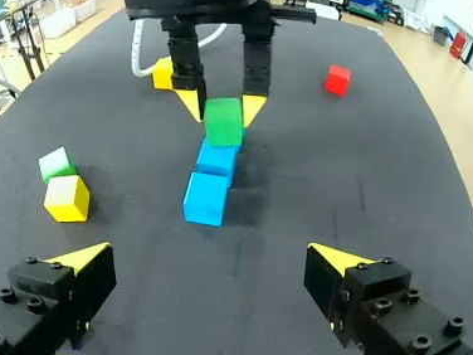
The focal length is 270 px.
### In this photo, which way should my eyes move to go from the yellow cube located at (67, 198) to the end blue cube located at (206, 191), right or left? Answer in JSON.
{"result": "right"}

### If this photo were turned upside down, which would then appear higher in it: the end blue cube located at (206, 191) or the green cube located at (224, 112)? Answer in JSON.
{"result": "the end blue cube"}

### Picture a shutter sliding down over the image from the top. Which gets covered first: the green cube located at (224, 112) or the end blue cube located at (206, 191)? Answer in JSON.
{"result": "the green cube"}

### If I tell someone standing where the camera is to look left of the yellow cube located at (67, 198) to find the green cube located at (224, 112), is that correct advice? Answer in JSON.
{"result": "no"}

